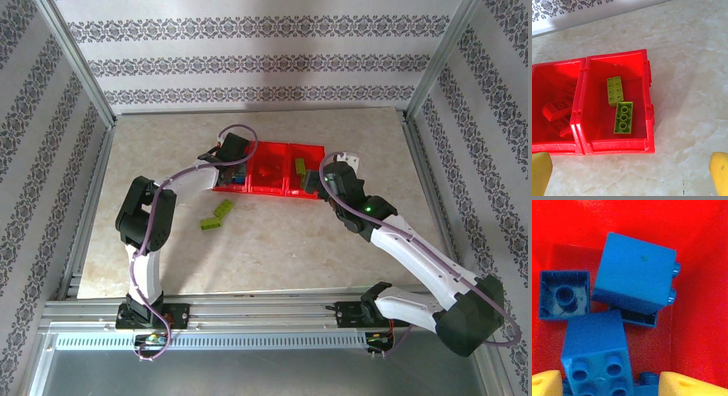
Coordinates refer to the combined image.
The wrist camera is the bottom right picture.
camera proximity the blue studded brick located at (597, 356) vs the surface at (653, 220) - The blue studded brick located at (597, 356).
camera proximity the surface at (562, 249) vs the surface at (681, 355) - The surface at (681, 355).
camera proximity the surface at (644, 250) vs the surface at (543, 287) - The surface at (644, 250).
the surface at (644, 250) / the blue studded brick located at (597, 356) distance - 5.9 centimeters.
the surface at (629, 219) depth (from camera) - 13.3 centimeters.
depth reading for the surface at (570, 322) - 12.7 centimeters.
